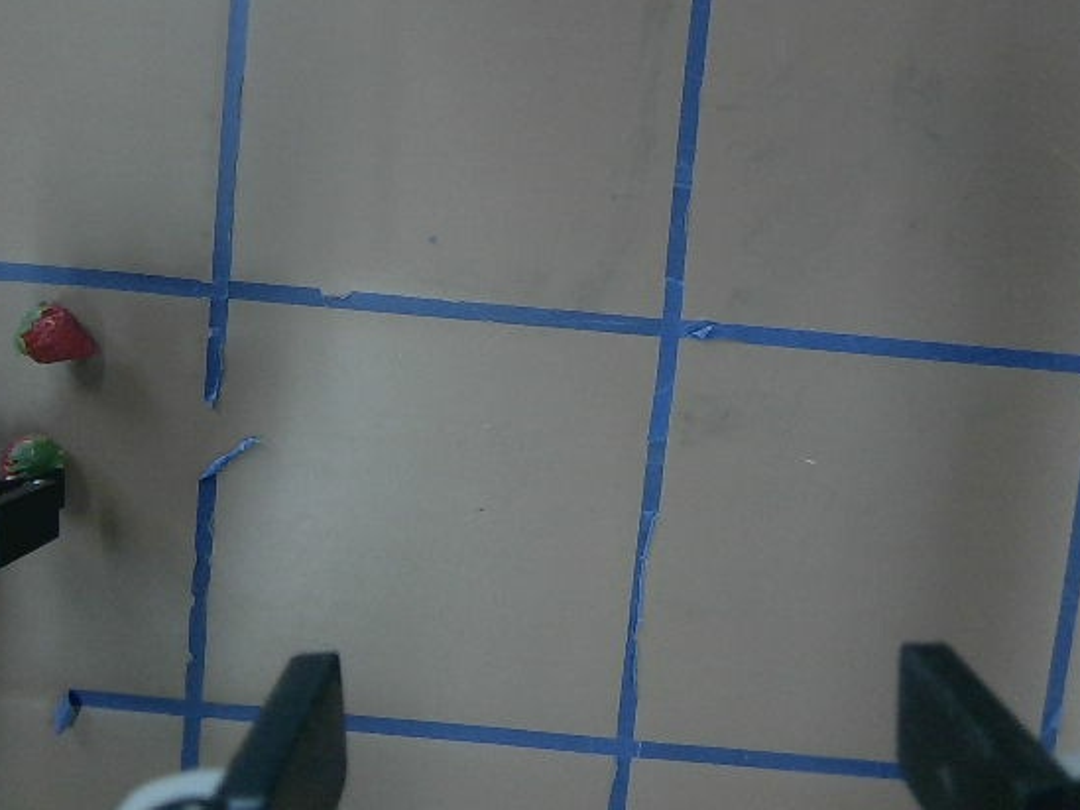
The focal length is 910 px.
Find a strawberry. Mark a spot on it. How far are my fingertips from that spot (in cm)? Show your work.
Where the fingertips would meet: pixel (615, 670), depth ≈ 16.0 cm
Strawberry: pixel (52, 337), depth ≈ 46.6 cm
Forward = object depth - fingertip depth = 46.6 - 16.0 = 30.6 cm
Right of the fingertips ≈ -26.5 cm
Down from the fingertips ≈ -6.0 cm
Total distance = sqrt(forward^2 + right^2 + down^2) = sqrt(30.6^2 + (-26.5)^2 + (-6.0)^2) = 40.9 cm
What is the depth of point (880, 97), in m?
0.480
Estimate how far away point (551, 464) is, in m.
0.498
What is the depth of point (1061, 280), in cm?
48.8
